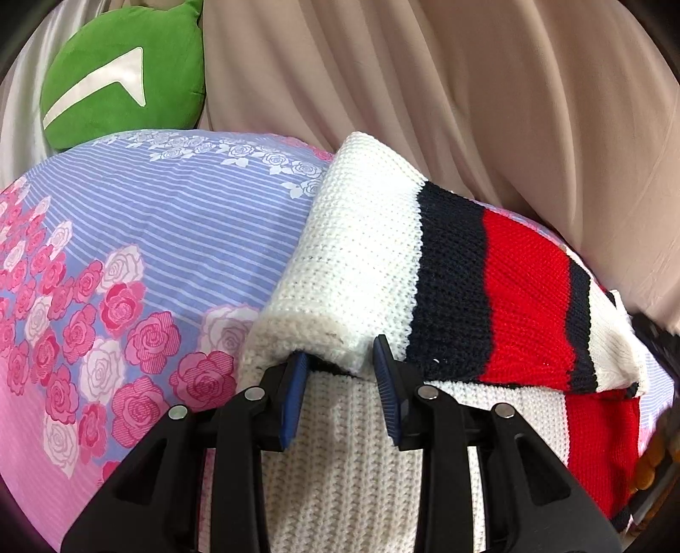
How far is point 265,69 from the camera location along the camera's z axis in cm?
24.4

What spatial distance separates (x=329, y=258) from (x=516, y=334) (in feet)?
0.403

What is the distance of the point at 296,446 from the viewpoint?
0.091 metres

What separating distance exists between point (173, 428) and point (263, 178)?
0.173m

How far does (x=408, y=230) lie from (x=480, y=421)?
111mm

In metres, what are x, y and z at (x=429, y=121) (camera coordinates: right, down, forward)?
(0.108, -0.187, 0.258)

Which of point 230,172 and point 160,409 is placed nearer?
point 160,409

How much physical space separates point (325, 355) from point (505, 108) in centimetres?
29.8

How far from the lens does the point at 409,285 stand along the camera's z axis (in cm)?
13.1

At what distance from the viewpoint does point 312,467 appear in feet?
0.283

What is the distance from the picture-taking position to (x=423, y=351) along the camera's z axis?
0.117 meters

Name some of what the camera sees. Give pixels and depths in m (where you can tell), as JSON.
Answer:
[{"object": "chunky knitted sweater", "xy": [366, 264], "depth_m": 0.126}, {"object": "rounded green plush cushion", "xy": [123, 81]}, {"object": "bedsheet", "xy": [140, 238], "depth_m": 0.131}, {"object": "beige curtain", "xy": [468, 85], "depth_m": 0.202}]

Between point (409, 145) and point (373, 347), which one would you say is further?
point (409, 145)

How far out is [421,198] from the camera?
0.565ft

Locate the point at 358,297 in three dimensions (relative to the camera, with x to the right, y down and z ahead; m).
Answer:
(0.009, 0.008, 0.116)

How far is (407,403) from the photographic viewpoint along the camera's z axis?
0.252 feet

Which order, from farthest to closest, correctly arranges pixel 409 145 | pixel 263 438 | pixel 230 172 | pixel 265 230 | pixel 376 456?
pixel 409 145, pixel 230 172, pixel 265 230, pixel 376 456, pixel 263 438

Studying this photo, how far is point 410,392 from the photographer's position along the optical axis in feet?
0.267
